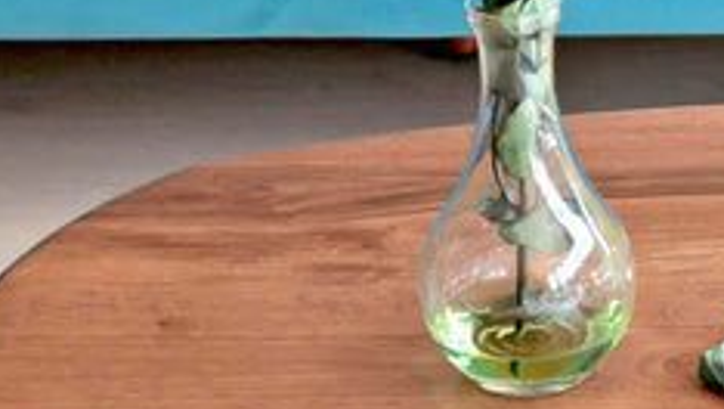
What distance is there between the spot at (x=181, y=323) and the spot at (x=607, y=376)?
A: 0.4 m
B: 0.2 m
B
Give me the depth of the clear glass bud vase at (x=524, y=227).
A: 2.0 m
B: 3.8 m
A
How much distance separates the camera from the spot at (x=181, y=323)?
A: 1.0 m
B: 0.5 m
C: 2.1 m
C
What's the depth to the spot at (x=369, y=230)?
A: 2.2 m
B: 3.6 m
A
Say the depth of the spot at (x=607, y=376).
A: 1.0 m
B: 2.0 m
B
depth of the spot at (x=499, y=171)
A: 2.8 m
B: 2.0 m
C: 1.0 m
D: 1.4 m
B
